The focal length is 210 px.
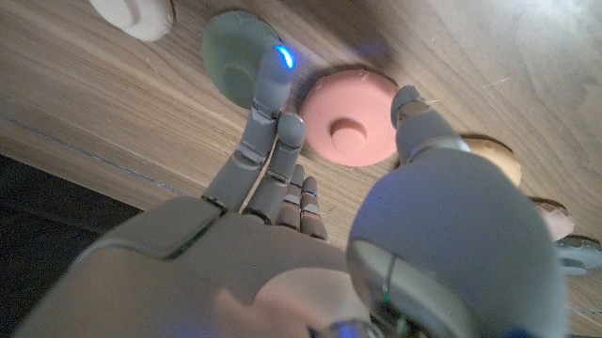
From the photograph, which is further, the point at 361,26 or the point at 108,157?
the point at 108,157

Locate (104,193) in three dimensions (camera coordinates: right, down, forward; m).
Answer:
(-0.524, 0.043, 0.547)

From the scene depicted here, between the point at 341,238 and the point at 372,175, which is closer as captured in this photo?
the point at 372,175

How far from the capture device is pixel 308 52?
143mm

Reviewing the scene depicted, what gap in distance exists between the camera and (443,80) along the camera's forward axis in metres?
0.136

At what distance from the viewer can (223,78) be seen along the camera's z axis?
0.486 ft

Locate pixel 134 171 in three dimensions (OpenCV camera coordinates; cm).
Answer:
(-30.6, -0.8, 37.7)

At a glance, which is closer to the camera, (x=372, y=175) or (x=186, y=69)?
(x=186, y=69)

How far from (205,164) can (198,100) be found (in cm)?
11.4

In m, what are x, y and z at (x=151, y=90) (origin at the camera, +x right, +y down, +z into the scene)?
(-0.152, -0.079, 0.208)

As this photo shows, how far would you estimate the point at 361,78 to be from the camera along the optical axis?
0.132 meters

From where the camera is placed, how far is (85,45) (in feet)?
0.607

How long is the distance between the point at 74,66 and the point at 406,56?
305 millimetres

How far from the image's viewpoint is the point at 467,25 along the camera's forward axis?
0.368 feet

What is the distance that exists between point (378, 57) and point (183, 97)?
0.180 m

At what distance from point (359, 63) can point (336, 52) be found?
0.017m

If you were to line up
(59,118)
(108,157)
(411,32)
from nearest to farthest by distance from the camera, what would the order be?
(411,32), (59,118), (108,157)

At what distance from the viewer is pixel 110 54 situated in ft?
0.612

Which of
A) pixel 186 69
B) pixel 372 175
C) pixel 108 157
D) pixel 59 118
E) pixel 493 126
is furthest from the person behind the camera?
pixel 108 157

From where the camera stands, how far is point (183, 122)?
0.771 ft

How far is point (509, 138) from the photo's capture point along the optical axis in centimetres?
15.7

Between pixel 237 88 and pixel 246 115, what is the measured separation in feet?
0.165

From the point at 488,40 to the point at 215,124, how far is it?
0.226 meters
